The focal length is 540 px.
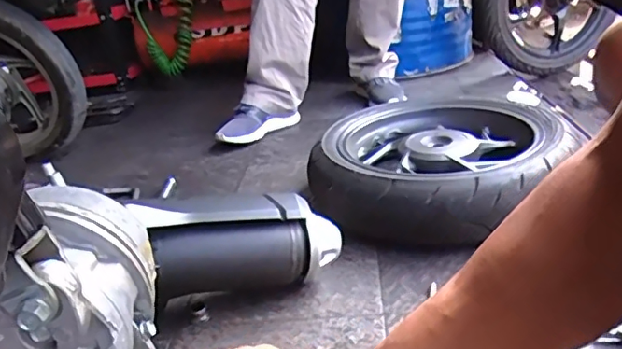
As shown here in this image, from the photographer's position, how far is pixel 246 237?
2.445 feet

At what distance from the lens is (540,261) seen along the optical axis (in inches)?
13.45

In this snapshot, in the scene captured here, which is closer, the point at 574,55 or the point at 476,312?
the point at 476,312

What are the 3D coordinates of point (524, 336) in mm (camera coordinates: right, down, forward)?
(134, 101, 341)

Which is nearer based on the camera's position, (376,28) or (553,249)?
(553,249)

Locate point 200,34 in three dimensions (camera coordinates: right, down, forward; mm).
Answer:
(-392, -494, 1927)

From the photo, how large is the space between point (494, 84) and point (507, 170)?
2.733 feet

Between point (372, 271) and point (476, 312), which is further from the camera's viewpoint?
point (372, 271)

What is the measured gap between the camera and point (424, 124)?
1150mm

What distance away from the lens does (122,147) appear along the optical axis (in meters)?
1.532

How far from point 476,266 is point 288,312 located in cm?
46.9

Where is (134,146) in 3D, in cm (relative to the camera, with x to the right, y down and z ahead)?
(-49.5, -8.0, 153.2)

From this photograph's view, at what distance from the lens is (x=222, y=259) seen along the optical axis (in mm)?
759

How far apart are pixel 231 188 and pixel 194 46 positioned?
0.905 meters

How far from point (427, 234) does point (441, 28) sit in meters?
1.099

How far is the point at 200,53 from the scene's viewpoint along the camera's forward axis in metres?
1.948

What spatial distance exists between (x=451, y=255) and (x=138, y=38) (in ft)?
5.144

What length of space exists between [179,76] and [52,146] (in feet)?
2.137

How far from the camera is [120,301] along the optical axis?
1.113 feet

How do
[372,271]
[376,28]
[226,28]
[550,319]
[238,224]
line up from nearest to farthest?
[550,319] < [238,224] < [372,271] < [376,28] < [226,28]

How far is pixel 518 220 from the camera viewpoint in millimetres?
357

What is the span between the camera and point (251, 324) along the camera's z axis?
767 mm

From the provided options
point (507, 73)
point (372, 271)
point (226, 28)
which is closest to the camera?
point (372, 271)
